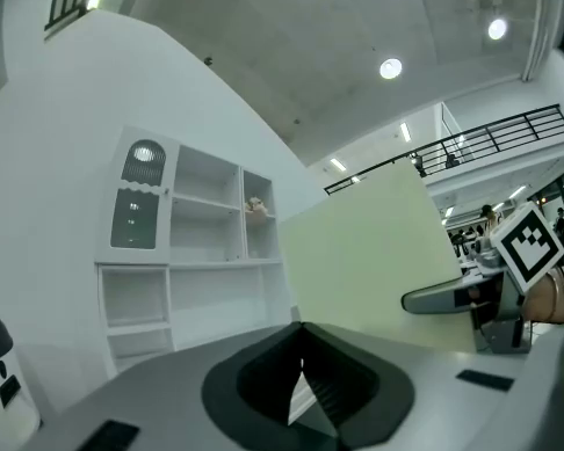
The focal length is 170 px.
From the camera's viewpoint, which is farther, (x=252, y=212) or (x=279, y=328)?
(x=252, y=212)

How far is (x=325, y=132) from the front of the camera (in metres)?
4.711

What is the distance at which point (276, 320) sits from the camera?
3.503 feet

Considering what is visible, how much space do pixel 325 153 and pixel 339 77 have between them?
2298mm

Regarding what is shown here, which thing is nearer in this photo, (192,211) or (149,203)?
(149,203)

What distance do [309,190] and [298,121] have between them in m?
3.395

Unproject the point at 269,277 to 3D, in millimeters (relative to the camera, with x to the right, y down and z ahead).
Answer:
(-86, 357, 1165)

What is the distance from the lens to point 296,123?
4485 mm

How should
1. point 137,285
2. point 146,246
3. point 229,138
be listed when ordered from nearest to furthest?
point 146,246 → point 137,285 → point 229,138

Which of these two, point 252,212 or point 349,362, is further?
point 252,212

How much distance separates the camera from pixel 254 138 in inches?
63.68

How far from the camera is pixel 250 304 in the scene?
3.560 ft

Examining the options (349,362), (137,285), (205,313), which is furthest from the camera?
(205,313)

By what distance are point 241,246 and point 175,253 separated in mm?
363

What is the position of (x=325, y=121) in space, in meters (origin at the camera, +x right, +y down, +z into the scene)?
(1.169, -2.944, 4.430)

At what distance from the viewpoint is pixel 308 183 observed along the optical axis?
209.6cm

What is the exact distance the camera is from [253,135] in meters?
1.622

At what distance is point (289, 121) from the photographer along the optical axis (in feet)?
14.455

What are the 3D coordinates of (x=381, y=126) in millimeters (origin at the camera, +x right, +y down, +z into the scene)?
(2924, -3035, 4444)

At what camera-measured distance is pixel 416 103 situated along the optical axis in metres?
3.706

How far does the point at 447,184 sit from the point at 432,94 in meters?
2.755

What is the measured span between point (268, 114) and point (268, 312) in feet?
15.313

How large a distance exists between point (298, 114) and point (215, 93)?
3502 millimetres
